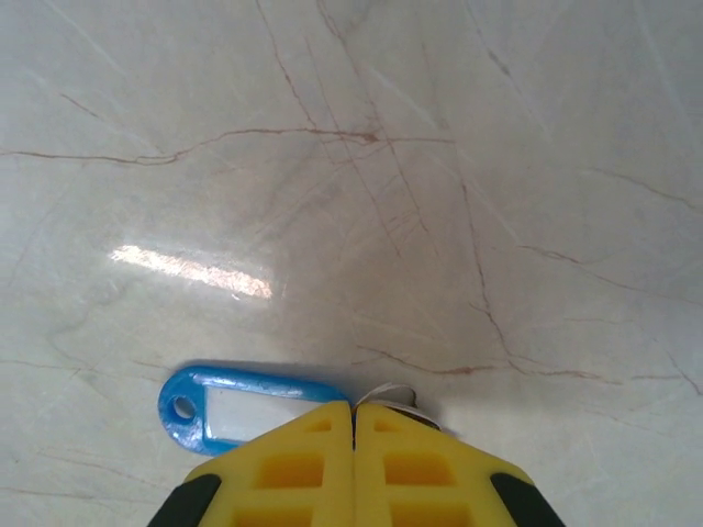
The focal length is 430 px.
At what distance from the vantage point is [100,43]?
0.232 ft

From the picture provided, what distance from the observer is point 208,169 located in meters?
0.079

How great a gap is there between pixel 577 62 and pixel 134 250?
0.086 metres

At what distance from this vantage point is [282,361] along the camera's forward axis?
9.6cm

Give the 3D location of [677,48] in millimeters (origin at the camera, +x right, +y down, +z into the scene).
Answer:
(50, -33, 65)

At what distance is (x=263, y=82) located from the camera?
7.1 cm

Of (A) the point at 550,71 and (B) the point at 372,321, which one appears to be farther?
(B) the point at 372,321

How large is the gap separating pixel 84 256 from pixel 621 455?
0.128 meters

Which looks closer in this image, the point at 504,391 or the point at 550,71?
the point at 550,71

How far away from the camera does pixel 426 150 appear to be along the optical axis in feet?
0.243

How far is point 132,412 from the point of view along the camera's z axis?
10.7 cm

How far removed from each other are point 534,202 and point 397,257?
2.6cm

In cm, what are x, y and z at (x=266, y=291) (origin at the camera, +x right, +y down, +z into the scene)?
(-1.6, 0.5, 8.9)

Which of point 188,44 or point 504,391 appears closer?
point 188,44

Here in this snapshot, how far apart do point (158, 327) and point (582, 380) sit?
3.66 inches

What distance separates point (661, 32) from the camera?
6.4 centimetres

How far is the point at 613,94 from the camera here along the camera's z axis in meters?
0.068

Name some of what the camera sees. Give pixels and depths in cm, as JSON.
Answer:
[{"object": "key", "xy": [247, 410], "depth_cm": 10.2}]
